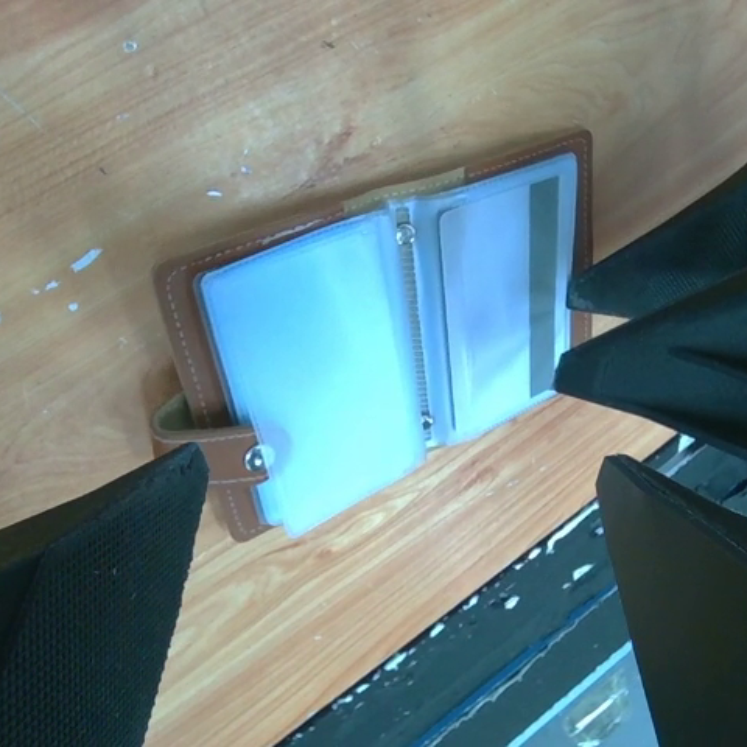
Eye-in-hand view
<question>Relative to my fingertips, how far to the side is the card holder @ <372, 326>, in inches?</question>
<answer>My estimate is 0.4 inches left.</answer>
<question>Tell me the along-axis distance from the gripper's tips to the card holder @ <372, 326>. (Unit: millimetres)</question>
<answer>Estimated 68 millimetres.</answer>
